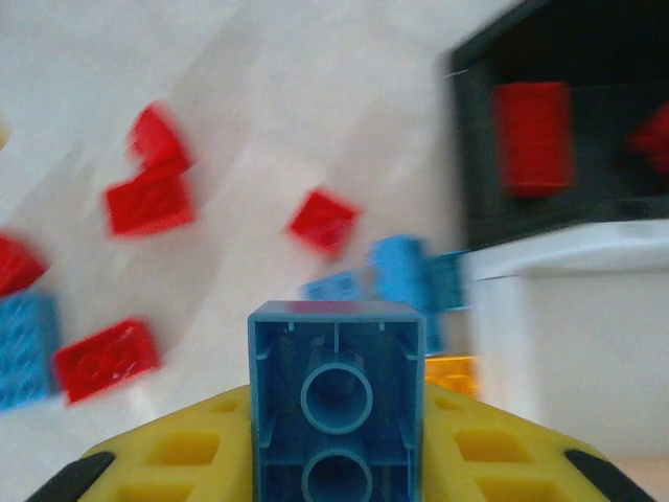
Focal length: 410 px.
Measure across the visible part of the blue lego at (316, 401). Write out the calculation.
Real size ≈ 2.9 cm
Edges: (252, 401), (422, 401)
Size in the image = 422 − 252 = 170 px
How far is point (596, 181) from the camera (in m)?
0.248
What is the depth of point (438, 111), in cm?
26.8
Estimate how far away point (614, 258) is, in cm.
19.6
